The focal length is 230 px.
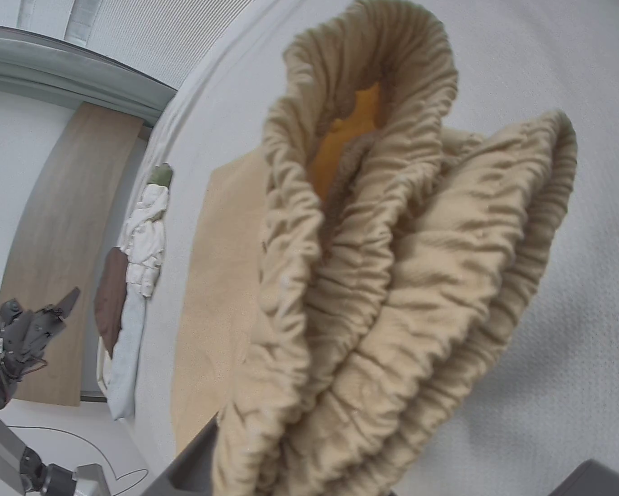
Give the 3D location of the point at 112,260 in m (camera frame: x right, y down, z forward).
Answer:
(-0.542, 0.019, 0.507)

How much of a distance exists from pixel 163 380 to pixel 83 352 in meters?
0.772

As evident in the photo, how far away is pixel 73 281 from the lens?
0.638 metres

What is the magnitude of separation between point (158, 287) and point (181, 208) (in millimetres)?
146

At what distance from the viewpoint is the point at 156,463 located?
212 millimetres

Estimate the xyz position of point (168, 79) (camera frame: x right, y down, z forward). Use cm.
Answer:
(-70.8, -94.6, 99.1)

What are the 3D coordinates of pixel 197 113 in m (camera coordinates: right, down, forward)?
(-0.238, -0.314, 0.461)

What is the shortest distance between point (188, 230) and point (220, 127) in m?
0.170

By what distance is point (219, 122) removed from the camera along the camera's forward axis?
342 mm

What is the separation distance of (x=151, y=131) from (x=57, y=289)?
102.1 cm

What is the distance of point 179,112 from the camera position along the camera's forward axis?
0.662 metres

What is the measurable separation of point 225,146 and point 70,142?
47.15 inches

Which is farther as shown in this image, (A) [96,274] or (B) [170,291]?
(A) [96,274]

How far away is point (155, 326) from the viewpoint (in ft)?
1.045

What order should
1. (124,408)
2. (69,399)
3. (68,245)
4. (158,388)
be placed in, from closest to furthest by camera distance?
1. (158,388)
2. (124,408)
3. (69,399)
4. (68,245)

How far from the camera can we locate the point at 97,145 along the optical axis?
0.852 metres

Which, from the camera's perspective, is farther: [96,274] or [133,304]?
[96,274]

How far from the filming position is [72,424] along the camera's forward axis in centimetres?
44.8

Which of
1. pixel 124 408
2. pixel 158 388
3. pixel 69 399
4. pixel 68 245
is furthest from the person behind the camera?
pixel 68 245

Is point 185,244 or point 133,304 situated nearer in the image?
point 185,244

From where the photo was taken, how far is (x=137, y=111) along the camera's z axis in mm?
1002

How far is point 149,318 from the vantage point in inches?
13.82

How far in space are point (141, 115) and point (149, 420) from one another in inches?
57.91
